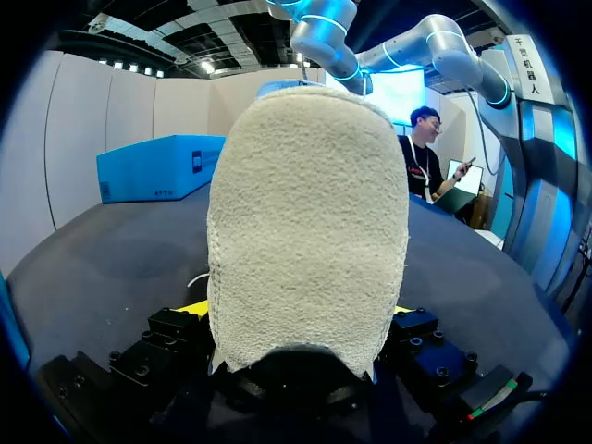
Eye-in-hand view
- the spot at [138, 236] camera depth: 21.4 centimeters
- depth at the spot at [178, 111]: 185.7 centimeters
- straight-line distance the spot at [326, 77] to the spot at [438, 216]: 211.3 centimeters
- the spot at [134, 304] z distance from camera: 11.2 centimeters
